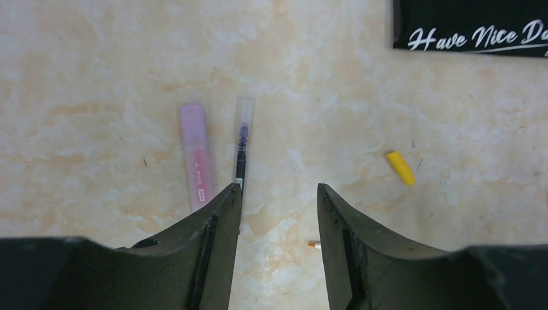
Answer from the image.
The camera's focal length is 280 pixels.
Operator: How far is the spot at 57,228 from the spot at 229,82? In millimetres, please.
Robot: approximately 227 mm
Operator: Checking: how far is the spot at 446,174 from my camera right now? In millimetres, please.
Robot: approximately 314 mm
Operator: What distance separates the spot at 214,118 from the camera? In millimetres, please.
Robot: approximately 294 mm
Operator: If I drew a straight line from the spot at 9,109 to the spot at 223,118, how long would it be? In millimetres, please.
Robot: approximately 213 mm
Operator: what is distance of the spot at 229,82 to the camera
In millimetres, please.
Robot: approximately 297 mm
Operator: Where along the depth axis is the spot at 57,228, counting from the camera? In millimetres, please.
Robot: approximately 276 mm
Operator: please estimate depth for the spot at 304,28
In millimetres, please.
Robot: approximately 306 mm
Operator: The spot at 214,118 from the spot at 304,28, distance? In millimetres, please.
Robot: approximately 140 mm
